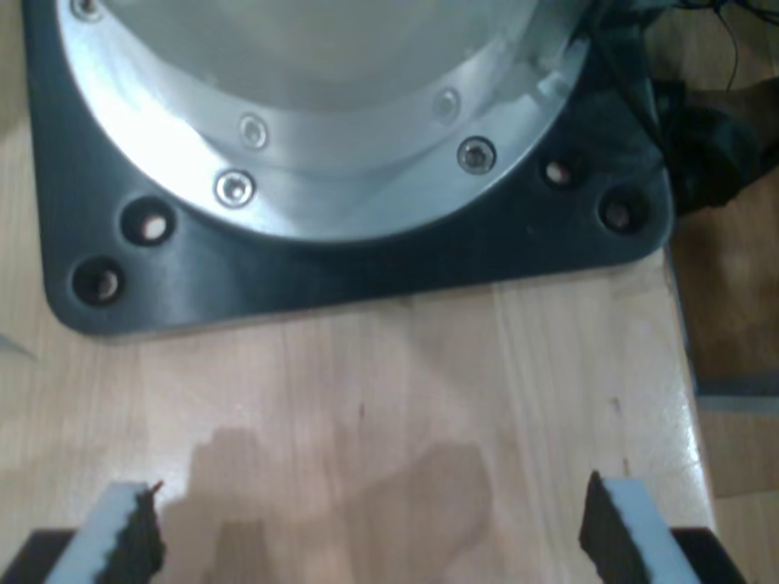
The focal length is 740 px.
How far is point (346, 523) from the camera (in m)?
0.171
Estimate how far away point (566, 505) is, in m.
0.172
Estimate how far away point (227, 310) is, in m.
0.171
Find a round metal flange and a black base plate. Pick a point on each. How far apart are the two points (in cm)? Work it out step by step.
Round metal flange: at (369, 169), depth ≈ 16.3 cm
Black base plate: at (214, 273), depth ≈ 17.2 cm
Difference in the image plane ≈ 4.2 cm
Depth difference = 17.2 - 16.3 = 0.9 cm
Total distance = √(difference in the image plane² + depth difference²) = √(4.2² + 0.9²) = 4.3 cm
